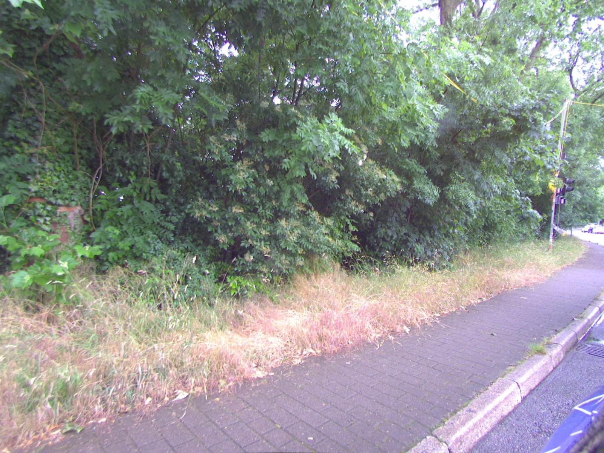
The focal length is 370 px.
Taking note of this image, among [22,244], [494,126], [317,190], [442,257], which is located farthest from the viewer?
[442,257]

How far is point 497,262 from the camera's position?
933 centimetres

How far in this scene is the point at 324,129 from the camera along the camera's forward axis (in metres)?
3.70

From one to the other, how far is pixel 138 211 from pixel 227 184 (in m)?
1.10

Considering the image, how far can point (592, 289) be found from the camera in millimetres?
8208

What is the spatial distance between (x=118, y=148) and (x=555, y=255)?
13124 millimetres

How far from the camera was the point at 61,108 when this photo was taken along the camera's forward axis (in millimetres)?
3871

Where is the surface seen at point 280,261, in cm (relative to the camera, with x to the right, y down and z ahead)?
(-31, 46, 520)

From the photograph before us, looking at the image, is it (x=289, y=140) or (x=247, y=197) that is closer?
(x=289, y=140)

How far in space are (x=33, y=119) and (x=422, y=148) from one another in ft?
20.3

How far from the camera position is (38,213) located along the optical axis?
3686 mm

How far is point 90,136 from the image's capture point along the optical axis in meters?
4.40

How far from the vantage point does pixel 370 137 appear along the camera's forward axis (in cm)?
561

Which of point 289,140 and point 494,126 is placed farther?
point 494,126

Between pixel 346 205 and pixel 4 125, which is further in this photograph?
pixel 346 205

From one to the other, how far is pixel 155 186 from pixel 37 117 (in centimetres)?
139

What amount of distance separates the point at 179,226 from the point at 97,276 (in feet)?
3.76

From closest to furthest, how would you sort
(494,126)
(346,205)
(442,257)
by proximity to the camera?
(346,205) → (494,126) → (442,257)

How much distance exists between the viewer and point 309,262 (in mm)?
6057

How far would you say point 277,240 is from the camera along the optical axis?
4.79 m

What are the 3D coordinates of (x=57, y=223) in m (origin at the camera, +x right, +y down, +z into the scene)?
(-2.57, -0.03, 3.83)

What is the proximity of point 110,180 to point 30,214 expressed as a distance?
1122 millimetres

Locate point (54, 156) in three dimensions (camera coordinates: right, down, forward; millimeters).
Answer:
(-2604, -712, 3821)
